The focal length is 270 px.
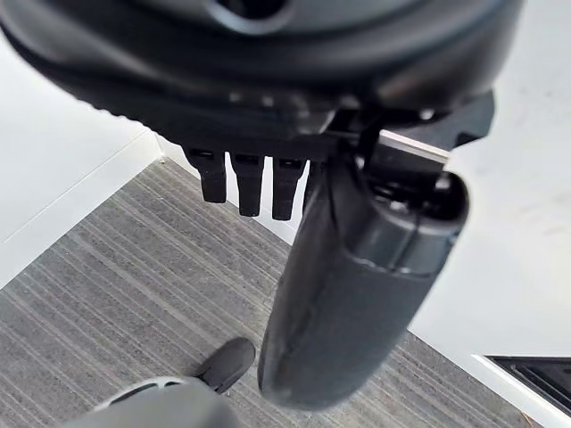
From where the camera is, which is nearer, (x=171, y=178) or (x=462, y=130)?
(x=462, y=130)

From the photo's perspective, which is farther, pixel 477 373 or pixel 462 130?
pixel 477 373

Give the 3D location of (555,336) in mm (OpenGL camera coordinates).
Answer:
(328, -143, -342)

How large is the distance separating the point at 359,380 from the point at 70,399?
0.69m

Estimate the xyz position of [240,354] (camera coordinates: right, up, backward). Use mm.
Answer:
(-119, -266, -555)

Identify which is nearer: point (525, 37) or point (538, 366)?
point (525, 37)

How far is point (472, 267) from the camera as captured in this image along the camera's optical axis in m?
0.34

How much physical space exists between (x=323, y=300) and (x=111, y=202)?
0.76m

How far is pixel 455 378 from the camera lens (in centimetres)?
57.9

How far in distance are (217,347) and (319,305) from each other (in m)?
0.58

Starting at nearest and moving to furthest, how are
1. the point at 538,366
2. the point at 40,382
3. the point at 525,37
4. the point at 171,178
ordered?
the point at 525,37, the point at 538,366, the point at 40,382, the point at 171,178

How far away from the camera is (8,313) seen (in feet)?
1.78

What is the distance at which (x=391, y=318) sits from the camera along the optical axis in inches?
2.50

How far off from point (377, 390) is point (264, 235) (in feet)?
1.37

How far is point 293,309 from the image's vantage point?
0.07m

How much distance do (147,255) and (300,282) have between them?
66.1 cm

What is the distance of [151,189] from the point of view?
0.69 metres

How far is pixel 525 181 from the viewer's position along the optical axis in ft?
0.70

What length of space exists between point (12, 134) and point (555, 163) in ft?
2.16

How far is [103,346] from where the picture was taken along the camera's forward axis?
54.8 centimetres

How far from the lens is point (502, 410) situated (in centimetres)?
56.5

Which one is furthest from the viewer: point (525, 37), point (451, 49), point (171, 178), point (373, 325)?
point (171, 178)

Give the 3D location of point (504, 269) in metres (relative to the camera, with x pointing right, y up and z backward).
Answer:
(0.232, -0.051, -0.305)
